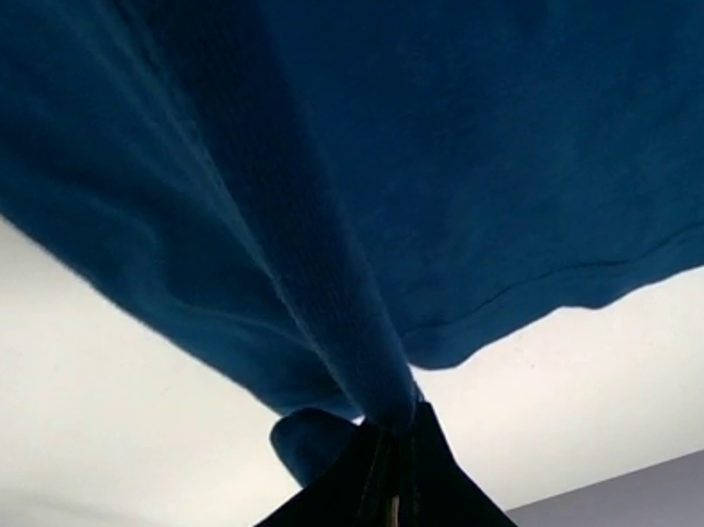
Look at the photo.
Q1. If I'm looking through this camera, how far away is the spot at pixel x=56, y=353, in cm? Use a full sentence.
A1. Seen from the camera, the spot at pixel x=56, y=353 lies at a depth of 20.2 cm.

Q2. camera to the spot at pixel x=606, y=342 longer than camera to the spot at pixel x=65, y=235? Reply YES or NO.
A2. YES.

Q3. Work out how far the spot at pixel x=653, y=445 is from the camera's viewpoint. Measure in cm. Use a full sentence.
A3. The spot at pixel x=653, y=445 is at a depth of 42.5 cm.

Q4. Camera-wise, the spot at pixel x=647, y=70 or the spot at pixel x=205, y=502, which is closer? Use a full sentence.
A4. Comparing the spot at pixel x=647, y=70 with the spot at pixel x=205, y=502, the nearer to the camera is the spot at pixel x=647, y=70.

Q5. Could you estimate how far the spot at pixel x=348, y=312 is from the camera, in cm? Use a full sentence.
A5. From where the picture was taken, the spot at pixel x=348, y=312 is about 11.9 cm away.

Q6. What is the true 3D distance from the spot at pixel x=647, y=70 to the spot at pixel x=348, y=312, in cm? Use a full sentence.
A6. The distance separating the spot at pixel x=647, y=70 and the spot at pixel x=348, y=312 is roughly 8.1 cm.

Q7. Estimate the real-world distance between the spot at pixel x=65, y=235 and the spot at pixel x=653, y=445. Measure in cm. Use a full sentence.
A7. The distance of the spot at pixel x=65, y=235 from the spot at pixel x=653, y=445 is about 38.8 cm.

